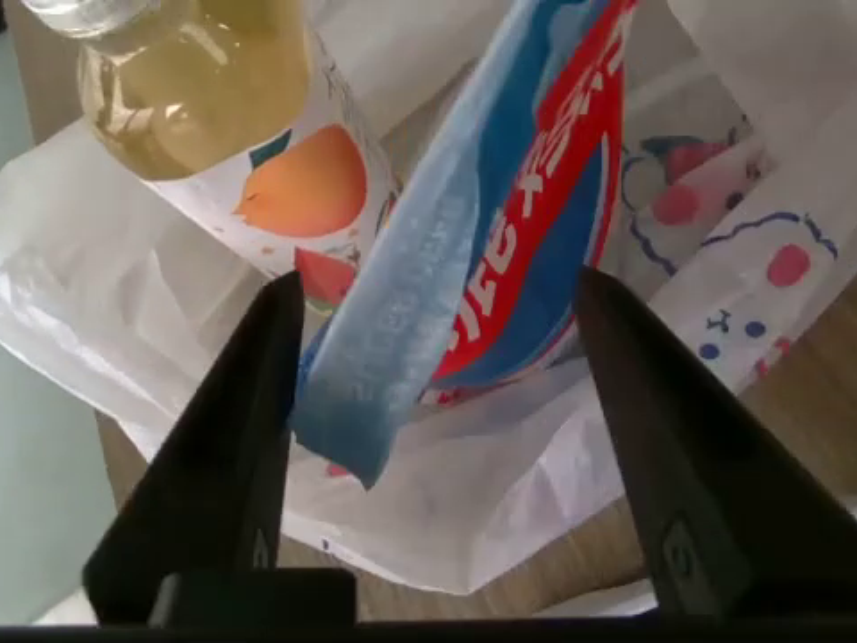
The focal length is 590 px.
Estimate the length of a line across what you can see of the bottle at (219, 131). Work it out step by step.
Actual size: about 6.1 cm
Edge pixels: (139, 177), (335, 66)
Size in pixels = sqrt((335 - 139)^2 + (177 - 66)^2) = 225 px
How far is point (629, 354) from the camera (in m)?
0.096
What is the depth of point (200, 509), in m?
0.072
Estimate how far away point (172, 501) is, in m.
0.073
